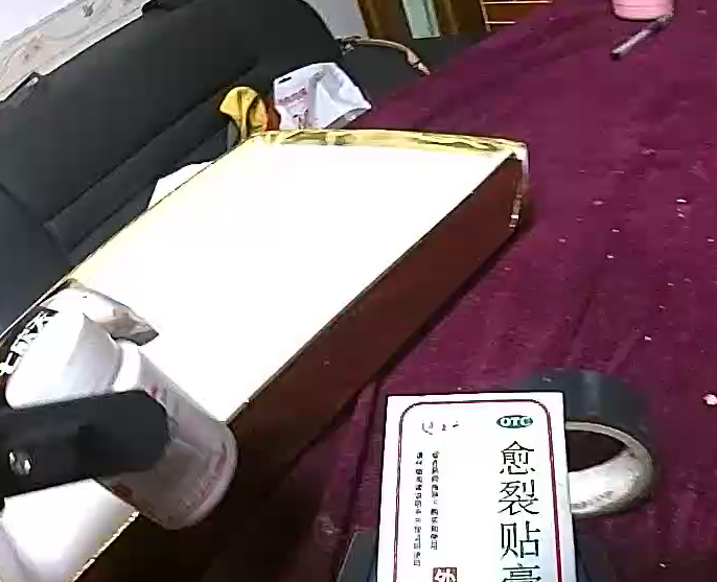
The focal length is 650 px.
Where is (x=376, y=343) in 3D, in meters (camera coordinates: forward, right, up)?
(0.272, 0.008, -0.022)

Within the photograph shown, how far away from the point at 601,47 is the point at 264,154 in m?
0.33

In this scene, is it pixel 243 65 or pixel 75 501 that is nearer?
pixel 75 501

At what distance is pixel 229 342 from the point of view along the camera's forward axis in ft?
1.10

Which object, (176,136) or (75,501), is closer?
(75,501)

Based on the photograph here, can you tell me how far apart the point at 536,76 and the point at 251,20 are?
1083 mm

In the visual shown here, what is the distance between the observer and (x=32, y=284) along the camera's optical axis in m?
1.04

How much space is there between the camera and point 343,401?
26.5 centimetres

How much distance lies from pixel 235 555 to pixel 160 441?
0.11m

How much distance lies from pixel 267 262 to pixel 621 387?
254 millimetres

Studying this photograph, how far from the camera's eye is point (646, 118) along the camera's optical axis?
40.9 cm

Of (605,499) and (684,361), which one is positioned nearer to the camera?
(605,499)

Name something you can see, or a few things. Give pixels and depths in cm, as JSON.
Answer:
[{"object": "black sofa", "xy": [61, 154], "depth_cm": 113.4}, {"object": "white medicine tin", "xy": [477, 519], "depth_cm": 10.2}]

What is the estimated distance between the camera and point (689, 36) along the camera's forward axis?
1.727ft

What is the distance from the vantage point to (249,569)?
0.725 feet

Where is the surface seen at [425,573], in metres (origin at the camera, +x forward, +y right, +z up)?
(0.097, 0.010, -0.046)

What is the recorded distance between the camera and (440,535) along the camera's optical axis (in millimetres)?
101

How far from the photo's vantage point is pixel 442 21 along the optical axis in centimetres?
158.8
